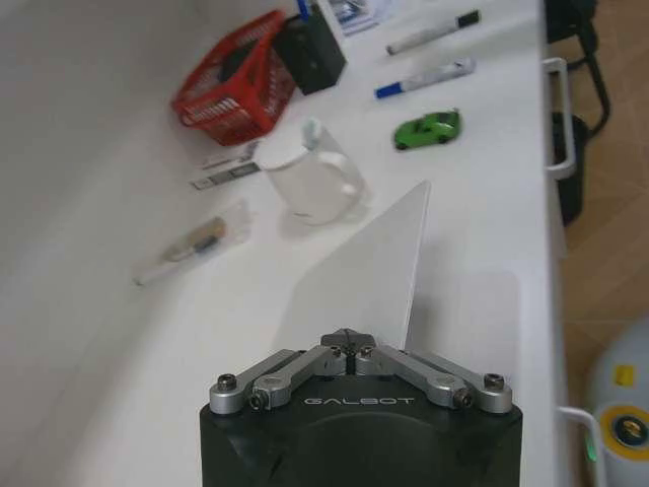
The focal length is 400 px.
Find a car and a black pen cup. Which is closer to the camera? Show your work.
Car: at (426, 128), depth ≈ 50.8 cm
Black pen cup: at (311, 56), depth ≈ 73.0 cm
Comparison: 50.8 < 73.0
Closer to the camera: car
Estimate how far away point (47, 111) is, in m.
0.59
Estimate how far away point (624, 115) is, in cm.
121.4
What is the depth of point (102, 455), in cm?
47.6
